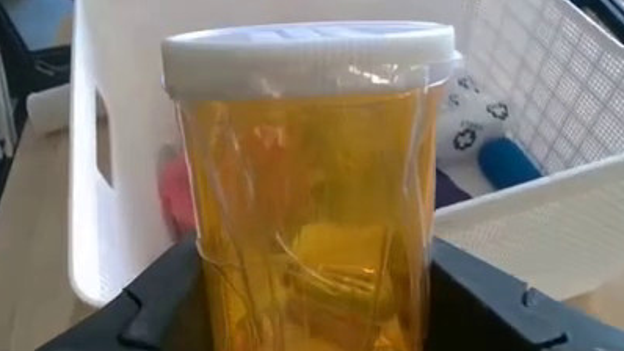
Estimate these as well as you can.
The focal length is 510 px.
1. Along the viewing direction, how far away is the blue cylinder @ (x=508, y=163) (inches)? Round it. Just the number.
19
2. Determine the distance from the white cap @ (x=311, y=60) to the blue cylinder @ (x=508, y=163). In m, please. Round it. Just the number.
0.45
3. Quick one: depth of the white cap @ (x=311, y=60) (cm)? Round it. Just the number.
7
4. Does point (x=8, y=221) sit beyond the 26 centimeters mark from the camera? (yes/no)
yes
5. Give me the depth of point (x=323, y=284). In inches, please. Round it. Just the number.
3
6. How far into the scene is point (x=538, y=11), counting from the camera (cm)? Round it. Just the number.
43
